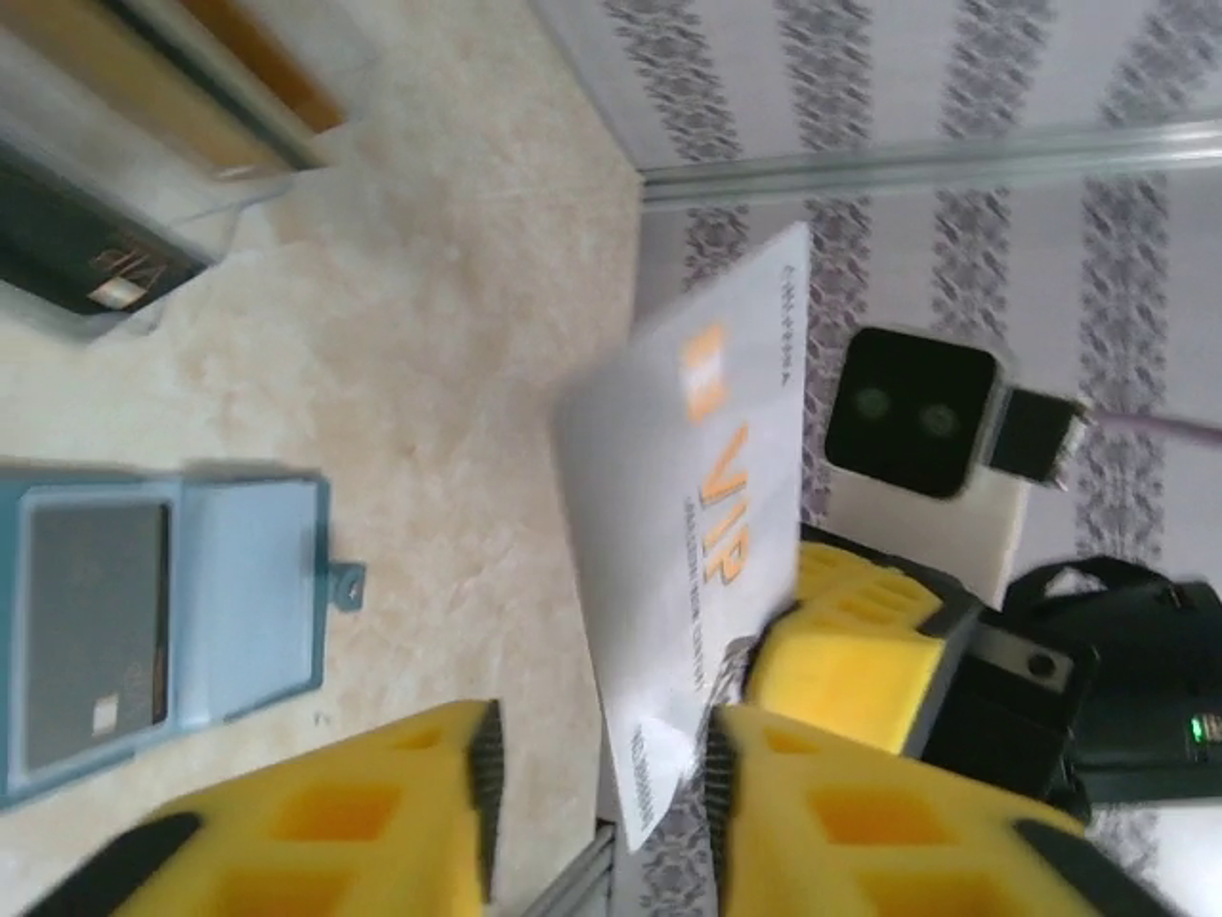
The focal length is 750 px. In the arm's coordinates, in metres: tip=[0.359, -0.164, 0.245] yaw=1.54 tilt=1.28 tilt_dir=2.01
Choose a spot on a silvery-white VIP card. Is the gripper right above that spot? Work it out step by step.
Silvery-white VIP card: at (680, 434)
Going straight down, the gripper lands at: (603, 739)
Gap right in the image ≈ -0.001 m
Gap up in the image ≈ 0.037 m
Image right, in the arm's axes = (cos(yaw), sin(yaw)) = (cos(1.54), sin(1.54)) = (0.031, 1.000)
Image up, in the arm's axes = (-sin(yaw), cos(yaw)) = (-1.000, 0.031)
Move = gap right × image right + gap up × image up = -0.001 × (0.031, 1.000) + 0.037 × (-1.000, 0.031) = (-0.037, 0.000) m
New position = tip + move = (0.359, -0.164) + (-0.037, 0.000) = (0.322, -0.164) m
Distance to move = √((-0.037)² + 0.000²) = 0.037 m
Lined up (within 0.02 m)? 0.037 ≥ 0.02, so no
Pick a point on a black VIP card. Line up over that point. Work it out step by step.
Black VIP card: at (100, 558)
Going straight down, the gripper lands at: (603, 739)
Gap right in the image ≈ 0.099 m, after correcting for the viewing angle (in raw pixels, the point is left of the landing spot)
Gap up in the image ≈ -0.001 m
Image right, in the arm's axes = (cos(yaw), sin(yaw)) = (cos(1.54), sin(1.54)) = (0.031, 1.000)
Image up, in the arm's axes = (-sin(yaw), cos(yaw)) = (-1.000, 0.031)
Move = gap right × image right + gap up × image up = 0.099 × (0.031, 1.000) + (-0.001) × (-1.000, 0.031) = (0.004, 0.099) m
New position = tip + move = (0.359, -0.164) + (0.004, 0.099) = (0.363, -0.065) m
Distance to move = √(0.004² + 0.099²) = 0.099 m
Lined up before the move (within 0.02 m)? 0.099 ≥ 0.02, so no
